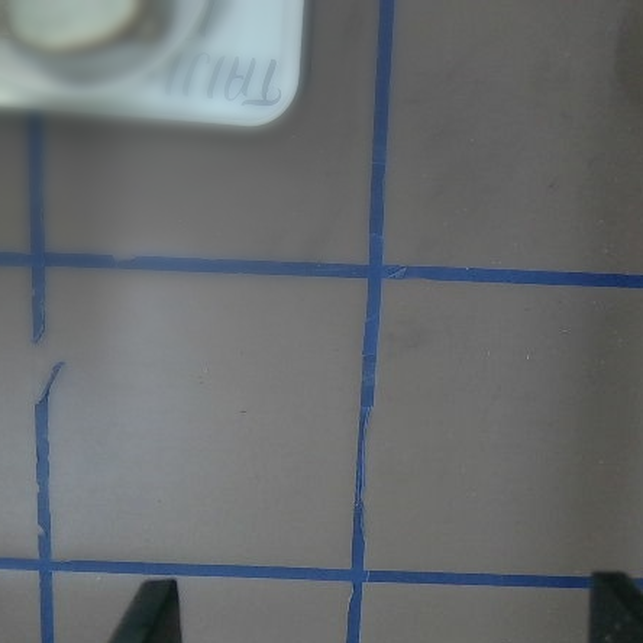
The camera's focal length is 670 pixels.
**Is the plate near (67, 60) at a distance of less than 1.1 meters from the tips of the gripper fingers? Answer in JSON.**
{"estimate": true}

